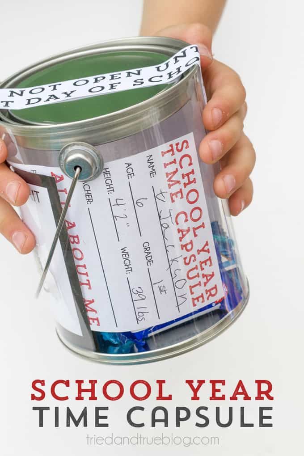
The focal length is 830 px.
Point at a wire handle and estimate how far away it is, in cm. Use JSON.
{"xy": [59, 230], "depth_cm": 42.1}
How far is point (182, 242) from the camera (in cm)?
43.8
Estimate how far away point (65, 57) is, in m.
0.487
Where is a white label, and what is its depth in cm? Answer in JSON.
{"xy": [143, 238], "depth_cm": 42.7}
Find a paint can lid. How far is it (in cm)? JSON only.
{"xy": [82, 73], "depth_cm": 46.6}
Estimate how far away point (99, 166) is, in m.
0.409
